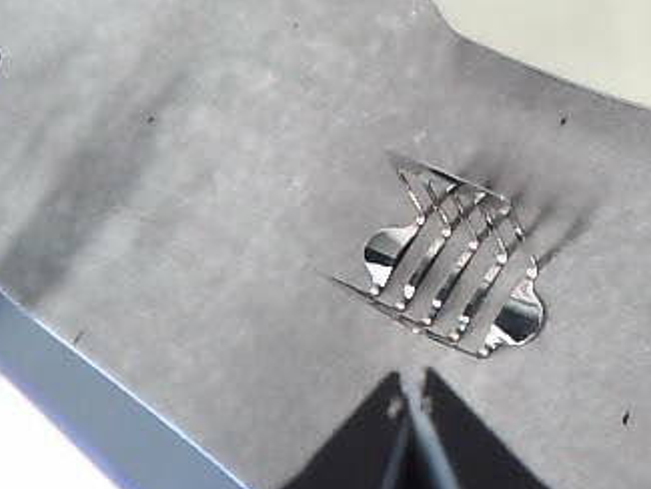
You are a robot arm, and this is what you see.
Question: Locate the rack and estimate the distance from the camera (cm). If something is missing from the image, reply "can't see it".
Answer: (455,255), 47.4 cm

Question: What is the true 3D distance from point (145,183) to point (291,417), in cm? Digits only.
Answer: 20.9

